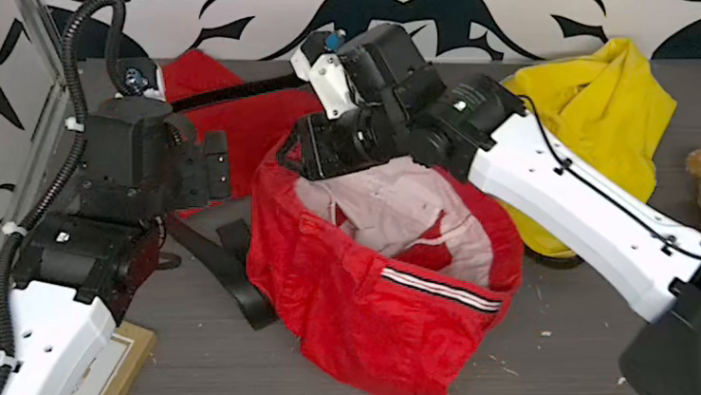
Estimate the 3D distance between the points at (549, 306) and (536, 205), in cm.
43.8
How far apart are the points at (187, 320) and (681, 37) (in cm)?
91.8
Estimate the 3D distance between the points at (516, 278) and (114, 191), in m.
0.437
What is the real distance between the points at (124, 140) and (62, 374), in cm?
16.7
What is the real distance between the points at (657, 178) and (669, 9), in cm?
31.8
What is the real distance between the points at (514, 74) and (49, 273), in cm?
75.7
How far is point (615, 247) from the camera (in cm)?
52.6
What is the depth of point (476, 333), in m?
0.741
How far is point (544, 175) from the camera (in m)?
0.559
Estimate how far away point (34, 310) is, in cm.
47.9
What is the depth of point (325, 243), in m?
0.756
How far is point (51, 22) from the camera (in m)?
1.191
